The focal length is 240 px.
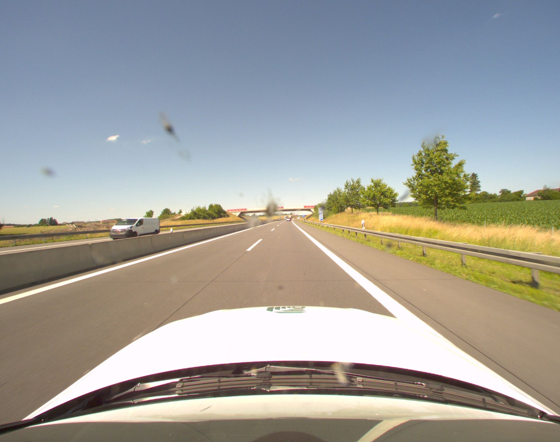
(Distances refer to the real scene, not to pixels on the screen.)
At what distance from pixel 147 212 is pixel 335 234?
70.2 metres

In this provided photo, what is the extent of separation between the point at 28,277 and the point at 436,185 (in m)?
23.6

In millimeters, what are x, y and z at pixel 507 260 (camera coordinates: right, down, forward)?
(5040, 868, 5227)

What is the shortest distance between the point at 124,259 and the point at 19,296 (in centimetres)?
433

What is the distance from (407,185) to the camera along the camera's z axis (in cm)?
2142

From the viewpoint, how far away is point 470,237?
12376 mm

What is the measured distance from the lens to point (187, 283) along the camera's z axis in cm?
568

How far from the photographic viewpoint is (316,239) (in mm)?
16107

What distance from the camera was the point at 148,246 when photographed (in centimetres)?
1116

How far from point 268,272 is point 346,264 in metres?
2.70

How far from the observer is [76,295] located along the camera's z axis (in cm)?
490

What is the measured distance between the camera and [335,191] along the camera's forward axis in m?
59.9

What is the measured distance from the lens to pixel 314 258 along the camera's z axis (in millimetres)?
8793

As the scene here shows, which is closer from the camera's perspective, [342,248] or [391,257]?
[391,257]

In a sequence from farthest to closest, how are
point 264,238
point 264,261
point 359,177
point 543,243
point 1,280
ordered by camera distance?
point 359,177, point 264,238, point 543,243, point 264,261, point 1,280

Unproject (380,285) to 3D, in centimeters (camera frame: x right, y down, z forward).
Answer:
(218, 138, 517)

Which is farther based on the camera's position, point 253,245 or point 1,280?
point 253,245

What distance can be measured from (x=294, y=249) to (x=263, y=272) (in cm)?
482

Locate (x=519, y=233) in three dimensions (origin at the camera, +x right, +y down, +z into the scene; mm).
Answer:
(12577, 639, 12306)

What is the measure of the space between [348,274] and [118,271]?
667cm

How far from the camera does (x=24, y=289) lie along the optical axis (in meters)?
5.35

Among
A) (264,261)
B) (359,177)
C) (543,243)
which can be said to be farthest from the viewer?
(359,177)

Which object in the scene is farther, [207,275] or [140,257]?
[140,257]
